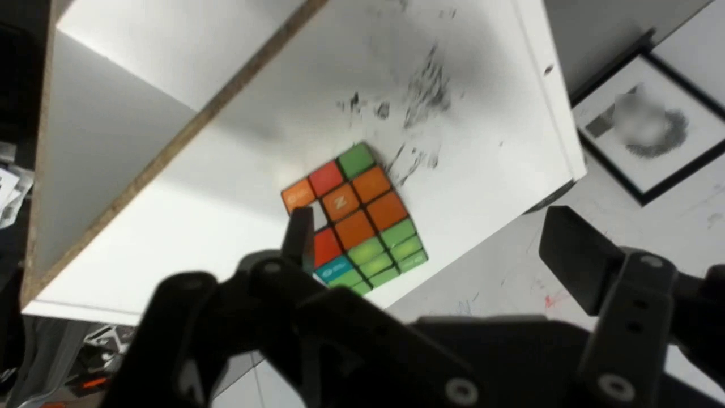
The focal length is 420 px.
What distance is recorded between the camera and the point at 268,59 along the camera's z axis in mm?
186

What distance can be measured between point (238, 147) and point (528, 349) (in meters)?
0.17

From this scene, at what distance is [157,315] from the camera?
91 millimetres

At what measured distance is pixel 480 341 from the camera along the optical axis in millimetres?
89

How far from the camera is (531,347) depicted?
88mm

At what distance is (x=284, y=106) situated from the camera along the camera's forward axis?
207 millimetres

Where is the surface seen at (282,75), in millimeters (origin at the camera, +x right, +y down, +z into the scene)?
(-39, -62, 195)

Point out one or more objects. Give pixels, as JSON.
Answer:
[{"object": "cube", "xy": [357, 210]}]

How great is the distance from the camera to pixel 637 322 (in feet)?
0.28

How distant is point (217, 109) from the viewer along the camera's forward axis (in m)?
0.20

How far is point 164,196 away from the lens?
221 millimetres

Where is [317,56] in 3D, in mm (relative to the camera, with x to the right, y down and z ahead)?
(-22, -69, 194)

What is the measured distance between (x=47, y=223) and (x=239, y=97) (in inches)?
6.38

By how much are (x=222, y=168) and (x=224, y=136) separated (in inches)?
0.80
